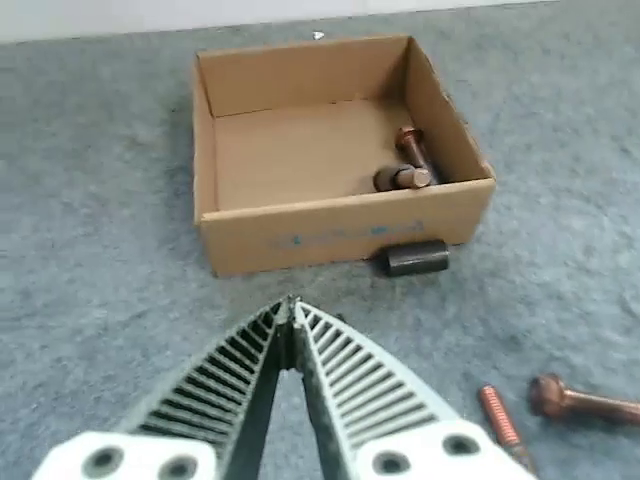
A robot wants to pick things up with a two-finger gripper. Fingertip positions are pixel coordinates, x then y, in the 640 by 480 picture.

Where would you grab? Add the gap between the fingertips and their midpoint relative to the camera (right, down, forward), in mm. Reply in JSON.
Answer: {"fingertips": [[187, 171], [227, 161]], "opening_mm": 25, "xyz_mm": [-70, -47, 283]}

